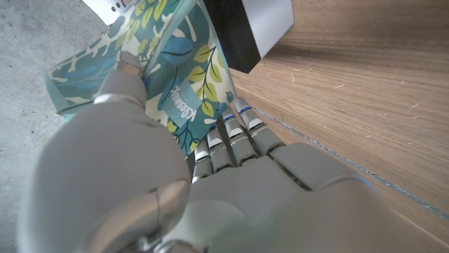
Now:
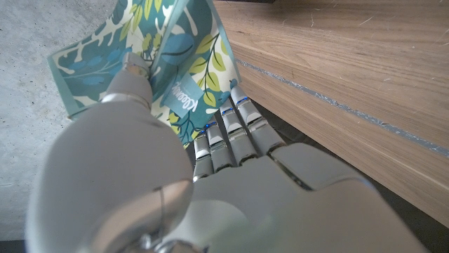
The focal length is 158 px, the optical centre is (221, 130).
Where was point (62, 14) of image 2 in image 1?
[71, 52]
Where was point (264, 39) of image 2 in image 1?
[253, 84]
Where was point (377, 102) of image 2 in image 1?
[363, 155]
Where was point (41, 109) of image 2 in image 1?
[39, 138]
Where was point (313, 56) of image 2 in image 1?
[298, 105]
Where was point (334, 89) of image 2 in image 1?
[321, 136]
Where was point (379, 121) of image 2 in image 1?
[368, 171]
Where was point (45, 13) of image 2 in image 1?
[54, 52]
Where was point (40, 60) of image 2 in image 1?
[44, 93]
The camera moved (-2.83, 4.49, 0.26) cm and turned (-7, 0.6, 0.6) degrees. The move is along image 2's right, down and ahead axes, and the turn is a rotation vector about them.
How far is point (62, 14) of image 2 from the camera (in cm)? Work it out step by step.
Match in image 1: (71, 52)
Lens distortion: small, but non-square pixels can throw off triangulation
Depth by eye ≈ 65.1 cm
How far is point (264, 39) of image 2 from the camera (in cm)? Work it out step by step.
Match in image 1: (253, 84)
Lens distortion: small, but non-square pixels can throw off triangulation
Depth by eye ≈ 36.7 cm
